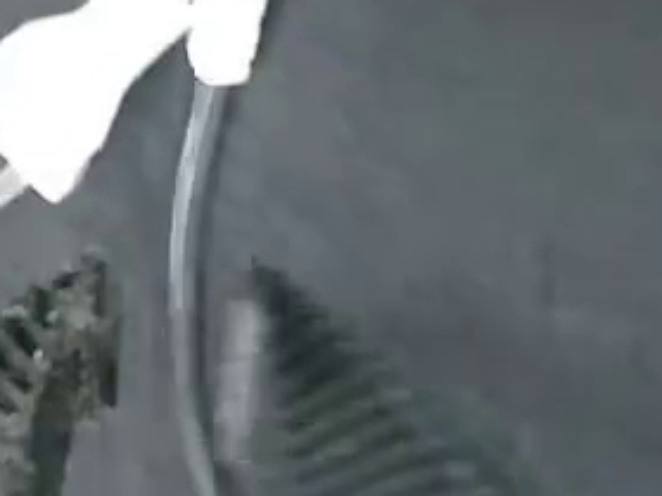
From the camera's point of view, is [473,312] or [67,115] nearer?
[67,115]

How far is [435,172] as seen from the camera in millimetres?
189

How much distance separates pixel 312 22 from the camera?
0.176 m

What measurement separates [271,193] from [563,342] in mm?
60

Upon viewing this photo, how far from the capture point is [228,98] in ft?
0.596

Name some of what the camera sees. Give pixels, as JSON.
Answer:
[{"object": "black cord", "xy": [193, 181]}]

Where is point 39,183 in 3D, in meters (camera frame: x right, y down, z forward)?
(-0.051, -0.011, 0.183)

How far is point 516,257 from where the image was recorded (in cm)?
19.7

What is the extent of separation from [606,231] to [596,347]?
2.3 cm

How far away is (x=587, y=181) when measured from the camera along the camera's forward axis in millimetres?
190

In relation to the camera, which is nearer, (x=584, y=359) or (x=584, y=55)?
(x=584, y=55)

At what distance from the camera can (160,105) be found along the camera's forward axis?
18.1 centimetres

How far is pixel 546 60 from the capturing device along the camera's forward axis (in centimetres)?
18.1

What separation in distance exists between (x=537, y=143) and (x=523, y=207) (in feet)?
0.039

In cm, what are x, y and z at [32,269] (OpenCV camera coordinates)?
(-5.5, 0.4, 19.5)

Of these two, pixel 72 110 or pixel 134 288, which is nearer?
pixel 72 110

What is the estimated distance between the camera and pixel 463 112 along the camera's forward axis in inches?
7.25

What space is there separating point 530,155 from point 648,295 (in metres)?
0.035
